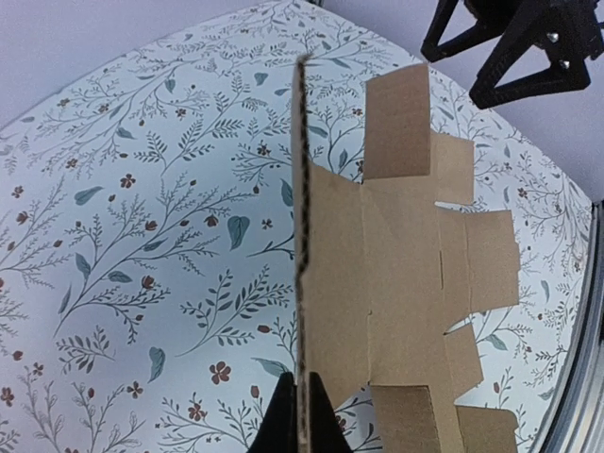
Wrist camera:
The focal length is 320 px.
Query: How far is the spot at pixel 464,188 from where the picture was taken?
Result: 10 inches
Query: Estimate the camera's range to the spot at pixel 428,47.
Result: 8 inches
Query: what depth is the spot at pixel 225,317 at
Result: 9 inches
